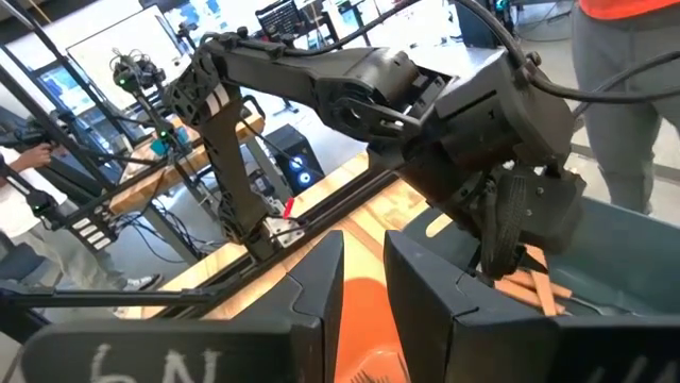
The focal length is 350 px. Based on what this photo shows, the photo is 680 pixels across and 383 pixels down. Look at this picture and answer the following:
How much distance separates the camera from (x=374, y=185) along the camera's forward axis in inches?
29.34

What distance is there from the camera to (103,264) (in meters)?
2.071

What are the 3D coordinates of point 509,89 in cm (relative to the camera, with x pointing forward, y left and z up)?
(21.0, -10.5, 6.1)

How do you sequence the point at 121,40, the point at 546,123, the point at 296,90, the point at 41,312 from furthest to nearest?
the point at 121,40, the point at 41,312, the point at 296,90, the point at 546,123

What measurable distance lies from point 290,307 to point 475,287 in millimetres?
37

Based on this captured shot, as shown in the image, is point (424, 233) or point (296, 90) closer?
point (296, 90)

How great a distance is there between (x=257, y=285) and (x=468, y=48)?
4046 millimetres

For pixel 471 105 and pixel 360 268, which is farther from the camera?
pixel 360 268

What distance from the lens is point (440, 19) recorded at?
15.263ft

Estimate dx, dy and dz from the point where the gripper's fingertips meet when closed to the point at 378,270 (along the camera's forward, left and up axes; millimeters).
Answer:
(455, -58, -111)

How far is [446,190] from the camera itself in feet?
0.934

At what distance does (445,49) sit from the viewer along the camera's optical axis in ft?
13.847

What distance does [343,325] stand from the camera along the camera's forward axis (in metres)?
0.430

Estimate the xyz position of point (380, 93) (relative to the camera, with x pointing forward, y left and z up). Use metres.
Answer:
(0.256, -0.033, 0.072)

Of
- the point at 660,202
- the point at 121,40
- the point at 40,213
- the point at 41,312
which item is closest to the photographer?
the point at 41,312

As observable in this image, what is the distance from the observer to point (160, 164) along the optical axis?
1.725 m

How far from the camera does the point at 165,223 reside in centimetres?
176.5

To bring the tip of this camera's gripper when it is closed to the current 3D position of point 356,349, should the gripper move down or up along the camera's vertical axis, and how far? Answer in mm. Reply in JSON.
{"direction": "down", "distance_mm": 185}

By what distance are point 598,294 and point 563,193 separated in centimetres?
22.0

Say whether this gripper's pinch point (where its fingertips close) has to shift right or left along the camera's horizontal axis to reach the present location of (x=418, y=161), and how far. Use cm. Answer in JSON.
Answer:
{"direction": "right", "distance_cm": 5.3}

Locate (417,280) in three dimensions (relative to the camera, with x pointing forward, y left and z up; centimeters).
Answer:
(7.7, -1.8, -2.0)

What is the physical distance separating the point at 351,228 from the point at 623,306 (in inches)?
16.70

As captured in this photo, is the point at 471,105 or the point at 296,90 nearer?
the point at 471,105

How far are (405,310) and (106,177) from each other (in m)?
2.137

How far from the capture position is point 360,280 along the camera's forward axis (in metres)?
0.411

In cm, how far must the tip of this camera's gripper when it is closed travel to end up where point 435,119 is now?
16.9

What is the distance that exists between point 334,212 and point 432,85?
0.473m
